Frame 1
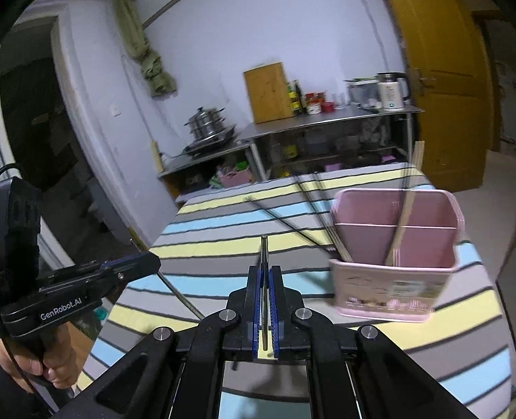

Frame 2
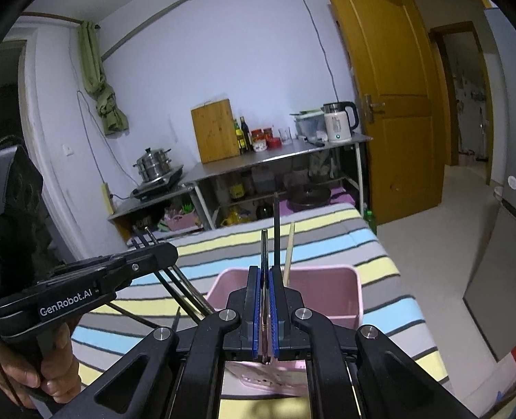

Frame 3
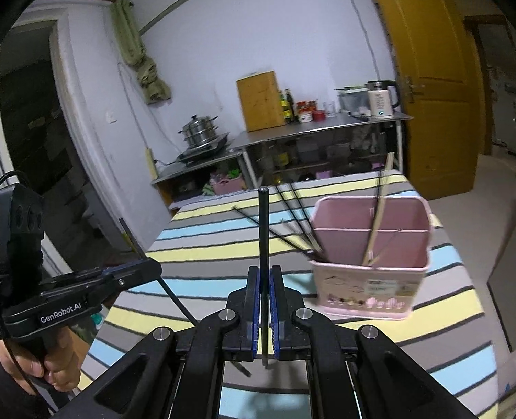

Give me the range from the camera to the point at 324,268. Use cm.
About 22.4 cm.
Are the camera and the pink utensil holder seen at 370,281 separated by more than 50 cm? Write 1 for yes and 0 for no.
0
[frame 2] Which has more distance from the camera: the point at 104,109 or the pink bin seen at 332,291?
The point at 104,109.
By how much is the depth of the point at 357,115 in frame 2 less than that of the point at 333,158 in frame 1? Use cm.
41.8 cm.
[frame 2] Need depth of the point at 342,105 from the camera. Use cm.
About 103.6 cm.
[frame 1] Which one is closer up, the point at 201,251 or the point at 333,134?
The point at 201,251.
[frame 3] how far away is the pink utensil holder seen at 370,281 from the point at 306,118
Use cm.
About 141.0 cm.
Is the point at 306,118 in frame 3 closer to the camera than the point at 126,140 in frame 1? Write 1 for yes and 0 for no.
0
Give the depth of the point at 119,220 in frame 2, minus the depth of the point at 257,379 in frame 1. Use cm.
113.3 cm.
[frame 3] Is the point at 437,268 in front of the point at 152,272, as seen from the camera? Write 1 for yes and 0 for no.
0
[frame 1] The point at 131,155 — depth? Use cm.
About 121.5 cm.
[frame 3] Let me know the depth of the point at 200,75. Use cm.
About 143.0 cm.
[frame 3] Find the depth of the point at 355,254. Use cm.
About 24.6 cm.
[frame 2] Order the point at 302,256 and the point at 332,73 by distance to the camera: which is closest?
The point at 302,256.
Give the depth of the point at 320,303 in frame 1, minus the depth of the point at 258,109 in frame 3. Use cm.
-121.3 cm.
